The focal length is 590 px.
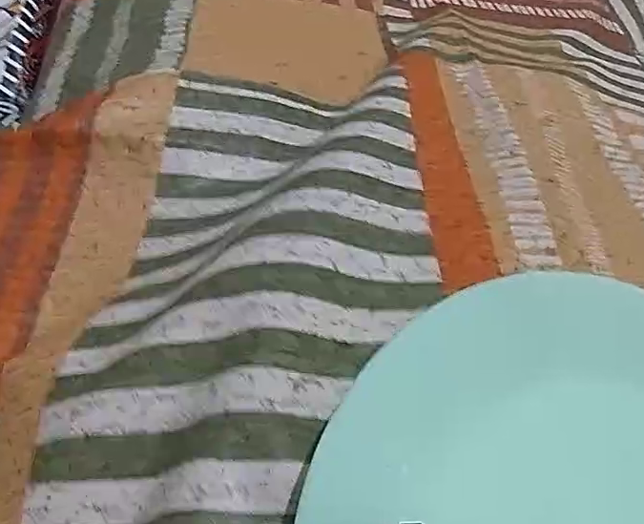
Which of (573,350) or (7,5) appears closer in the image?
(573,350)

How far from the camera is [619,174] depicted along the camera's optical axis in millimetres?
238

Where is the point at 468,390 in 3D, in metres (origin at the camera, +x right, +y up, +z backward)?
(0.035, -0.030, -0.135)

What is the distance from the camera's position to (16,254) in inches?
8.65

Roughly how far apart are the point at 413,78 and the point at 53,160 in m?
0.17

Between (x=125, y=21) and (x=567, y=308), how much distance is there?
29.1 cm

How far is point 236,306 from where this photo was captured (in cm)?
16.0

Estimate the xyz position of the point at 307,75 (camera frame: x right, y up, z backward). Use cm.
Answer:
(-0.8, 9.9, -30.0)

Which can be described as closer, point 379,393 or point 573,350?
point 379,393

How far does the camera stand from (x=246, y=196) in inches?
9.00

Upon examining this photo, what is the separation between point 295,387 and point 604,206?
0.15 metres

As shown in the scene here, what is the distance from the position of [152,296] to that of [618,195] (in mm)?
188

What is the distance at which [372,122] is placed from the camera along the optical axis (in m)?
0.24

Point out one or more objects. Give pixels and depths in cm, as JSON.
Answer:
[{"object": "mint green plate", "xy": [585, 466], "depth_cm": 13.4}, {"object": "patchwork cloth", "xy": [251, 208], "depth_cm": 21.4}]

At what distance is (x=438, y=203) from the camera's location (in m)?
0.21

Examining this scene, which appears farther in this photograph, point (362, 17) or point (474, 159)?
point (362, 17)

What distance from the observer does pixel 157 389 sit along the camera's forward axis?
147 mm

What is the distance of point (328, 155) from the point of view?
22.0 cm
